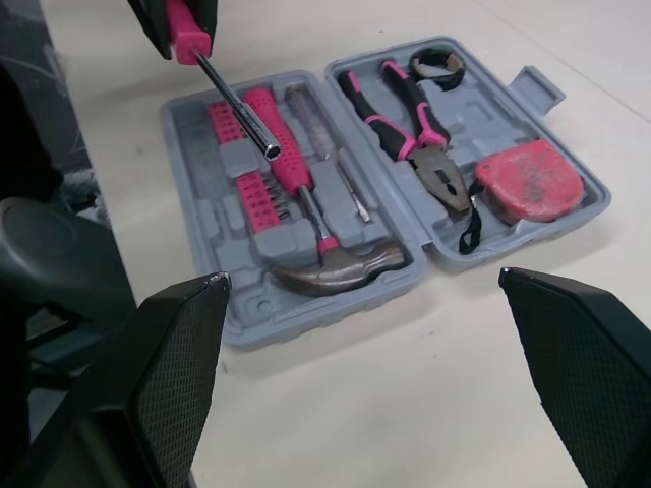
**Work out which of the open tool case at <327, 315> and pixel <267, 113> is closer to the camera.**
open tool case at <327, 315>

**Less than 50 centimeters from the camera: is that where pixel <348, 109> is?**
yes

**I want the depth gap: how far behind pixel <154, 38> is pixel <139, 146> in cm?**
8.0

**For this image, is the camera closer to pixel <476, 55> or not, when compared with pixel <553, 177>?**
no

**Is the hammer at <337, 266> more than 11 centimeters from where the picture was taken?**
yes

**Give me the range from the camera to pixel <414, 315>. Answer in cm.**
22.8

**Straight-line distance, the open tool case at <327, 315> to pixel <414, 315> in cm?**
5.2

